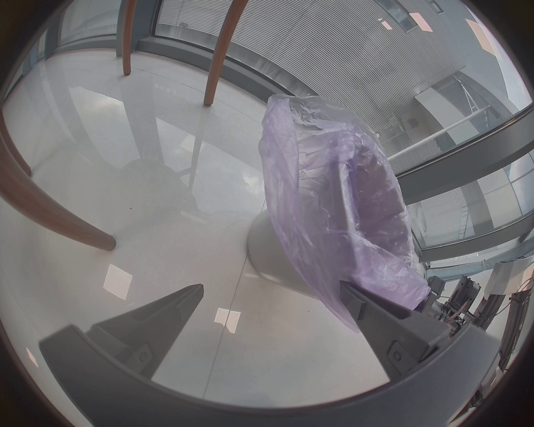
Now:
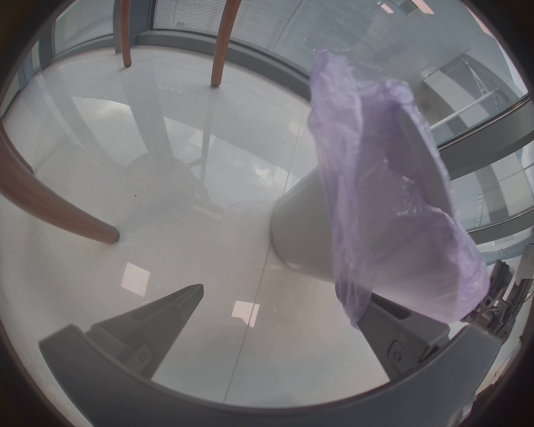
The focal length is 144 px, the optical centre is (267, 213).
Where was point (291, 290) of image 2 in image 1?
[264, 298]
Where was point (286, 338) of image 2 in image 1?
[260, 341]
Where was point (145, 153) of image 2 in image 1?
[139, 167]
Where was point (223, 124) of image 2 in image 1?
[212, 144]
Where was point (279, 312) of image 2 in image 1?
[254, 317]
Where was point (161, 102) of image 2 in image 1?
[156, 117]
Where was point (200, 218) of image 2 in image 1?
[187, 231]
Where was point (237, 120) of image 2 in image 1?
[225, 140]
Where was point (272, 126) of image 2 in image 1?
[257, 147]
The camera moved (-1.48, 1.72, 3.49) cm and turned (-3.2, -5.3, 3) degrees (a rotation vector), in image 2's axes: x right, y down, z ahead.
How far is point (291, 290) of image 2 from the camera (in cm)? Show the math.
Match in image 1: (264, 298)
Lens distortion: too large to triangulate
Estimated depth ≈ 24.2 cm
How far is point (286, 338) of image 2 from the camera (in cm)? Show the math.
Match in image 1: (260, 341)
Lens distortion: too large to triangulate
Estimated depth ≈ 21.6 cm
